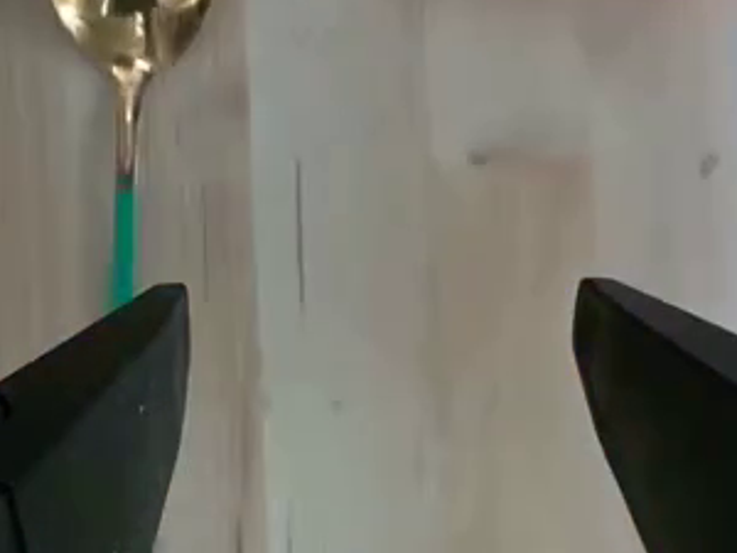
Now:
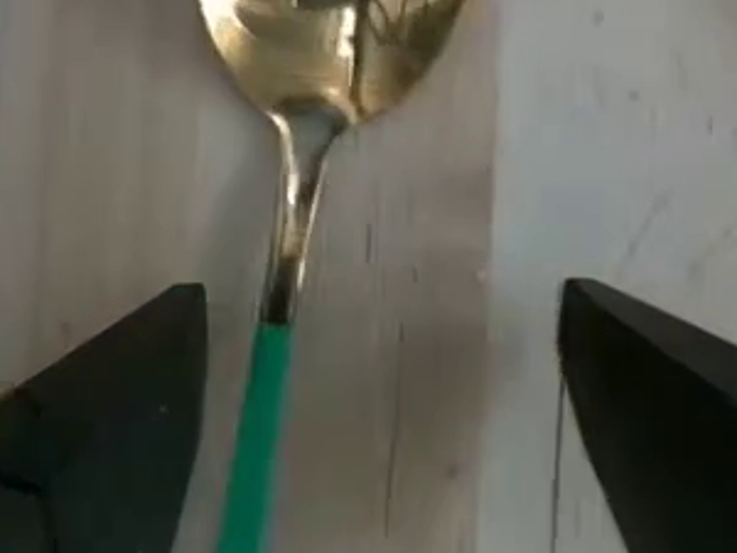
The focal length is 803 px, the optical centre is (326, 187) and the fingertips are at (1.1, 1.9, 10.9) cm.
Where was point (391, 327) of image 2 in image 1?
[196, 186]
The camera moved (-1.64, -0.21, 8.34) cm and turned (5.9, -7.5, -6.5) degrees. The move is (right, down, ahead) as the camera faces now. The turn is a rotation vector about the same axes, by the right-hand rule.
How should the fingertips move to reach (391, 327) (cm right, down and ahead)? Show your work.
Match in image 1: (196, 186)
Lens distortion: small
Corrected for the turn = (196, 186) rotated by (-5.9, 7.5, 6.5) degrees = (298, 260)
Shift in x = 298 - 391 = -93 px
Pixels from centre = 298 - 326 = -28 px
Depth = (focal length * move right - pixels from centre * move ahead) / shift = (803 * (-1.64) - (-28) * 8.34) / (-93) = (-1316.92 - (-233.52)) / (-93) = -1083.4 / (-93) = 11.6 cm
Right of the camera = (x - centre x) * depth / focal length = (391 - 326) * 11.6 / 803 = 0.9 cm
Down from the camera = (y - centre y) * depth / focal length = (327 - 187) * 11.6 / 803 = 2.0 cm
From the fingertips = (right, down, depth) - fingertips = (0.9, 2.0, 11.6) - (1.1, 1.9, 10.9) = (-0.2, 0.1, 0.7) cm
Between the fingers? maybe
